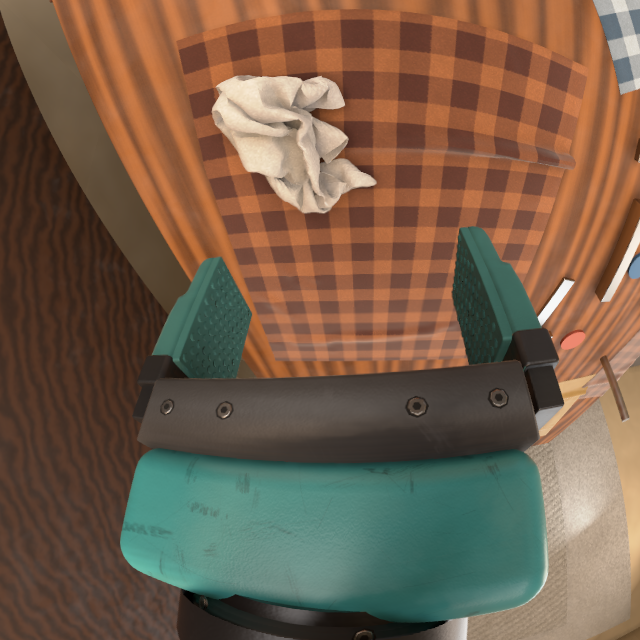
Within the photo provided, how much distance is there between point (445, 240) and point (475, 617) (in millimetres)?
2244

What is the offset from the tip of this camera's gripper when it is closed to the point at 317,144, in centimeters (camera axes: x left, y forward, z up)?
(1.2, 13.0, 14.4)

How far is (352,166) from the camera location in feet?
0.91

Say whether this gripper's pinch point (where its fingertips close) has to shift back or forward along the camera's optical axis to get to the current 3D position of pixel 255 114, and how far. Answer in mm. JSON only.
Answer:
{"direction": "forward", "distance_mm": 63}

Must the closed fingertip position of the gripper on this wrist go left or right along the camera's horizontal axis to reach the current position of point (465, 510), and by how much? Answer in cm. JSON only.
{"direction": "right", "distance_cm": 1.6}

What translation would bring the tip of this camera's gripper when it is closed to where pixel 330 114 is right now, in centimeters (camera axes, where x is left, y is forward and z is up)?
(0.0, 11.8, 17.1)

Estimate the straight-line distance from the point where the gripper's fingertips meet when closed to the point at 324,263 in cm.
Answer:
26.6

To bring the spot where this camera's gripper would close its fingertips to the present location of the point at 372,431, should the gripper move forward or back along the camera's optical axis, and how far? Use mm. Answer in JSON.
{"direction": "back", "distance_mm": 71}

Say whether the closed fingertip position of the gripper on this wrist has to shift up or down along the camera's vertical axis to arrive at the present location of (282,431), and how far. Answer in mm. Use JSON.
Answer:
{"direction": "down", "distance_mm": 43}

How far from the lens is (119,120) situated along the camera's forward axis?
24.2 cm

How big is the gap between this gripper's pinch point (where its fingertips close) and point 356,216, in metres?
0.23

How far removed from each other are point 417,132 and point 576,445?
2.57 metres

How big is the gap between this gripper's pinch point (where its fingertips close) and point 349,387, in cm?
7.1

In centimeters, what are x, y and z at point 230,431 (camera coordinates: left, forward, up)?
(2.0, 6.5, -2.5)

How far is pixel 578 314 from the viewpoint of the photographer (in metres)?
0.42

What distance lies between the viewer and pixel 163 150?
27.6 centimetres

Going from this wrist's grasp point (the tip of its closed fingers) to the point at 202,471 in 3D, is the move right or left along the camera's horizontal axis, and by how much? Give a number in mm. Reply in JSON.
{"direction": "left", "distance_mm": 35}

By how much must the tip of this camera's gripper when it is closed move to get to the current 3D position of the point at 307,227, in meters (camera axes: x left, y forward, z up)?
(0.024, 0.221, 0.087)

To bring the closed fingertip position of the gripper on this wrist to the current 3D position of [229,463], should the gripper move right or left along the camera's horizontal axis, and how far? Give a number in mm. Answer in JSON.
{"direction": "left", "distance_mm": 29}

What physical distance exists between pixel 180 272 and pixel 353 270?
2.292 ft
